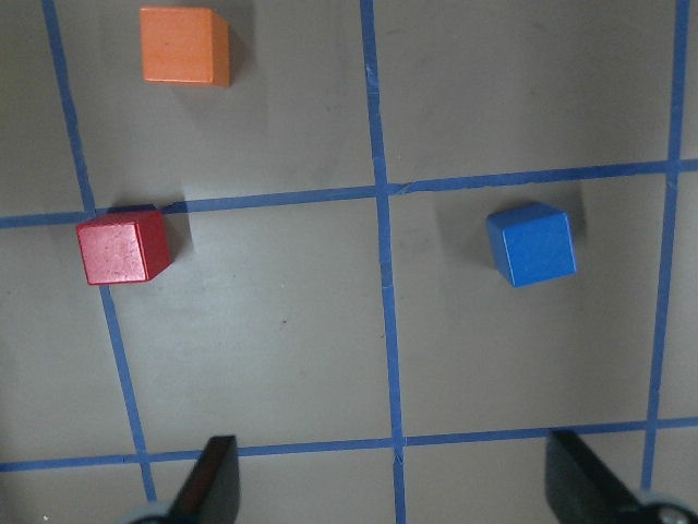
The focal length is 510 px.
Q: Give the end-effector-frame move to the blue block located at [529, 235], all three parts. I need it in inches. Round it.
A: right: 5, up: 2 and forward: 9
Q: Looking at the image, does the red block located at [124, 250] sit to the right of the end effector? True or false?
A: false
Q: In the wrist camera image, does the gripper need to move up or down to point straight at the red block located at [124, 250]?
A: up
Q: How far in front of the tool tip does the red block located at [124, 250] sit along the gripper's pointing direction, ignoring sideways offset (inches)? Round it. Just the number.
A: 9
